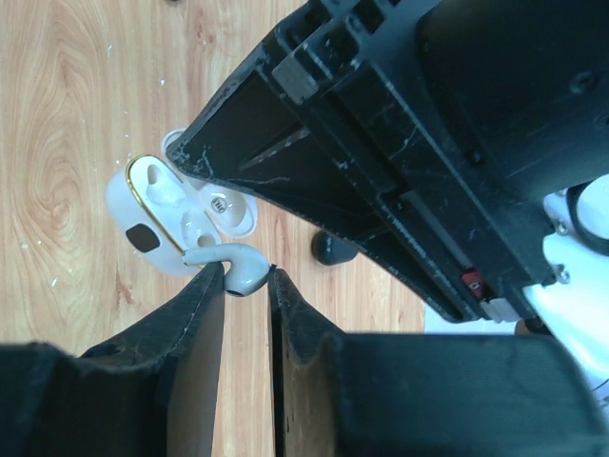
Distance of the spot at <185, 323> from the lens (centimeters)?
8.9
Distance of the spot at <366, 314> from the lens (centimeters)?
51.2
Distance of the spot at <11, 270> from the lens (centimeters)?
20.2
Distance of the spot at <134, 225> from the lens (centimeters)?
15.6
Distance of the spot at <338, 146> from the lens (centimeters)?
10.3
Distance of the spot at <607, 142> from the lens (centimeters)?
8.7
